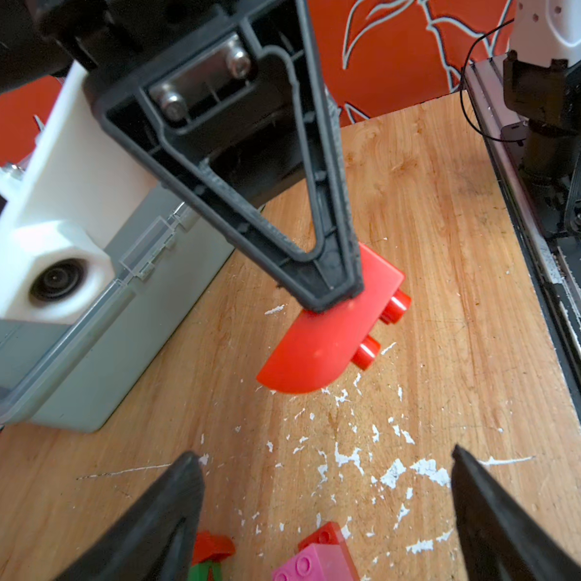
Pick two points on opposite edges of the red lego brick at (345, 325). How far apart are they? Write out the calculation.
True size ~ 4.6 cm
Endpoints: (293, 394), (392, 264)
Size in the image = sqrt((392 - 293)**2 + (394 - 264)**2) = 163 px
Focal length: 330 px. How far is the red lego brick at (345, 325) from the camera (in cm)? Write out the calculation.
Depth = focal length * true size / size in the image = 330 * 4.6 / 163 = 9.3 cm
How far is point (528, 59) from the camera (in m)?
0.302
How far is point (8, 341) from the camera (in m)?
0.318
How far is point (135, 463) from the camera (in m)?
0.365
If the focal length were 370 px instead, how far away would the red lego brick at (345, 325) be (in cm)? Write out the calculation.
Depth = focal length * true size / size in the image = 370 * 4.6 / 163 = 10.4 cm
